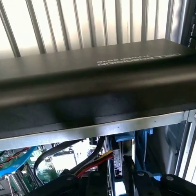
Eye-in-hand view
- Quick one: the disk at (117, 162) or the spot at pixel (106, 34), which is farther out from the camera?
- the spot at pixel (106, 34)
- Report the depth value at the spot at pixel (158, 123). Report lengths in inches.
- 4.7 inches
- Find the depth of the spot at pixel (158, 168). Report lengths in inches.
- 7.3 inches
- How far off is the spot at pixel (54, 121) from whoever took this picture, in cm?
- 10.9 centimetres
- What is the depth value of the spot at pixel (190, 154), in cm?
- 14.3 centimetres
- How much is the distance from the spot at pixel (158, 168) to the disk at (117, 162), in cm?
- 5.9 centimetres
